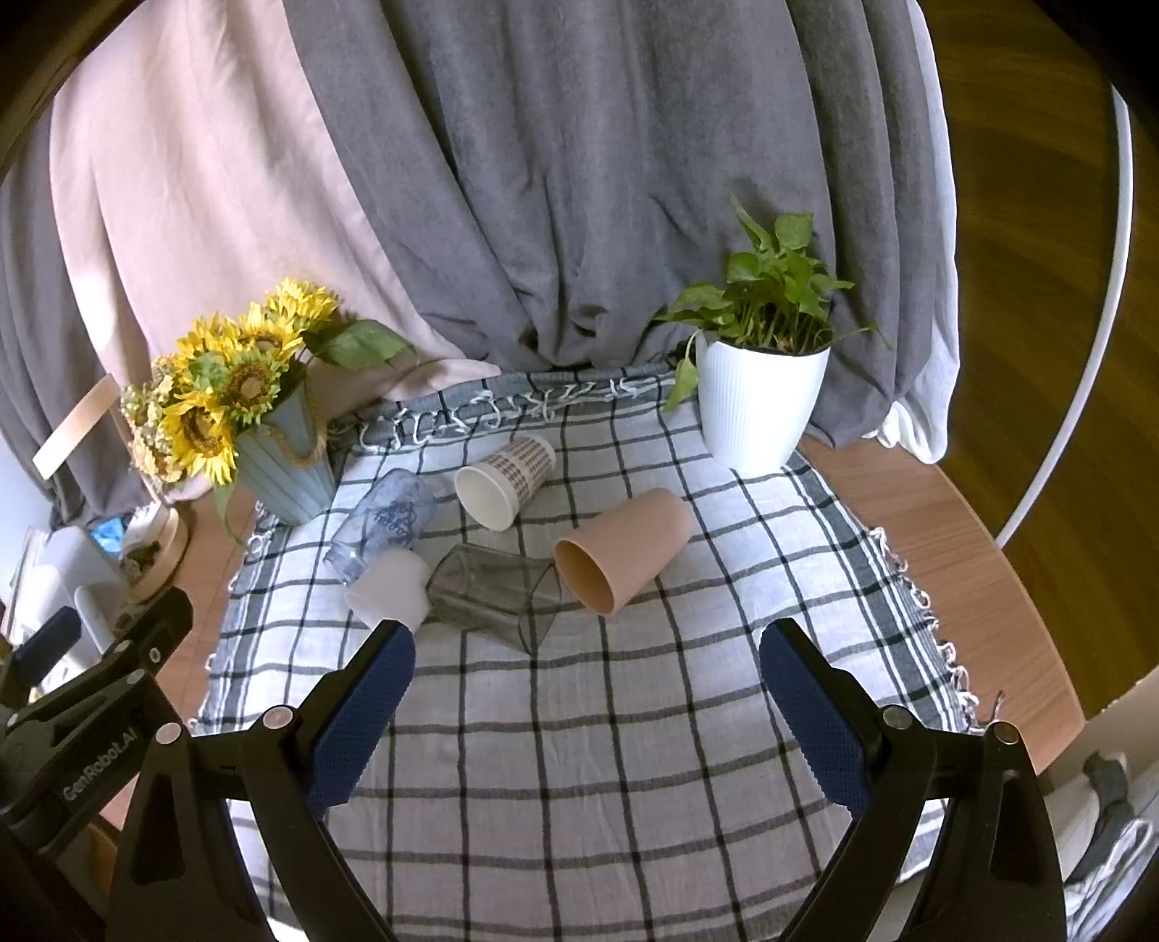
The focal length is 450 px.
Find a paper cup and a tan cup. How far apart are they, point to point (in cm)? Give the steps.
Paper cup: at (492, 488), depth ≈ 40.6 cm
Tan cup: at (617, 551), depth ≈ 33.1 cm
Offset in the image plane ≈ 11.9 cm
Depth offset = 40.6 - 33.1 = 7.5 cm
Straight-line distance = √(offset in the image plane² + depth offset²) = √(11.9² + 7.5²) = 14.1 cm
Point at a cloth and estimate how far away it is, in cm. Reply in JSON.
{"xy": [621, 783], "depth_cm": 26.2}
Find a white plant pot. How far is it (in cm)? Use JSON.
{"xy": [758, 400], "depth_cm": 39.0}
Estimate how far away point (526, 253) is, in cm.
45.0
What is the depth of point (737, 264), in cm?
30.9
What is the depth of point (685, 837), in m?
0.227
